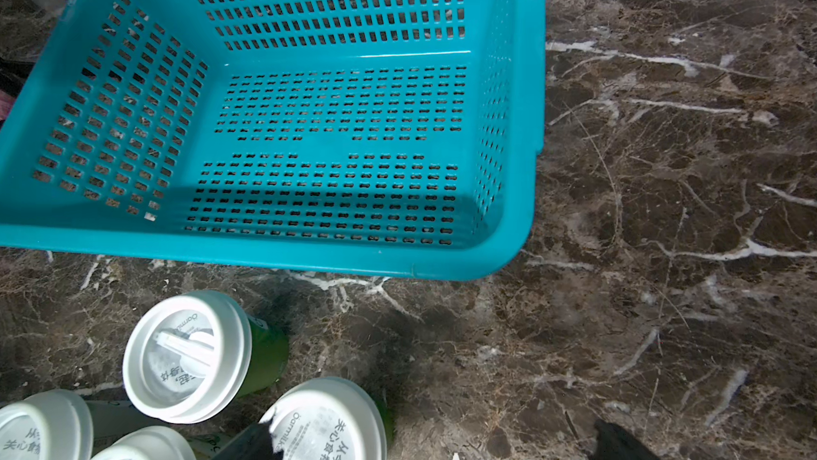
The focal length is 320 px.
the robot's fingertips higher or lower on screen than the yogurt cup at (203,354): lower
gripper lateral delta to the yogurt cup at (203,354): 0.136 m left
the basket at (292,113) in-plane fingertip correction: 0.140 m left, then 0.060 m up
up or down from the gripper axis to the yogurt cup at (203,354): down
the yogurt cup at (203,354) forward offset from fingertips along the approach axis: 0.082 m
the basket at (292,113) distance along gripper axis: 0.282 m
